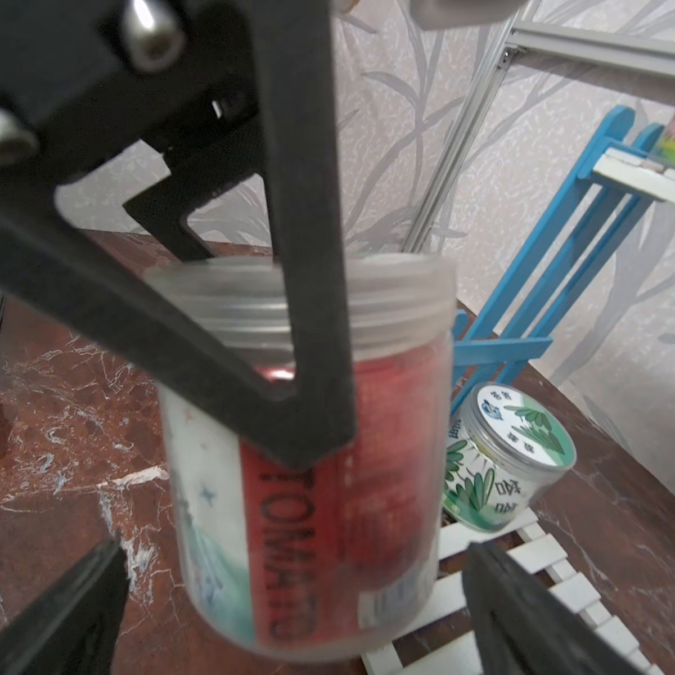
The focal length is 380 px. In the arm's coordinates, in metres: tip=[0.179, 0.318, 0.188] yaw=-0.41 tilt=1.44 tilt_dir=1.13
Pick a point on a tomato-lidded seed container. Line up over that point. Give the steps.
Tomato-lidded seed container: pixel (308, 552)
Going straight down, the gripper lands at: (296, 557)
Offset right in the picture ≈ -0.002 m
Offset up in the picture ≈ -0.006 m
Picture right, in the arm's axes = (cos(yaw), sin(yaw)) = (cos(-0.41), sin(-0.41)) = (0.917, -0.399)
Picture up, in the arm's axes = (-sin(yaw), cos(yaw)) = (0.399, 0.917)
Move = offset right · picture right + offset up · picture up = -0.002 · (0.917, -0.399) + (-0.006) · (0.399, 0.917) = (-0.004, -0.005) m
Goal = tip + move = (0.179, 0.318) + (-0.004, -0.005) = (0.175, 0.313) m
Distance to move = √((-0.004)² + (-0.005)²) = 0.006 m
Already lined up (within 0.02 m)? 0.006 < 0.02, so yes
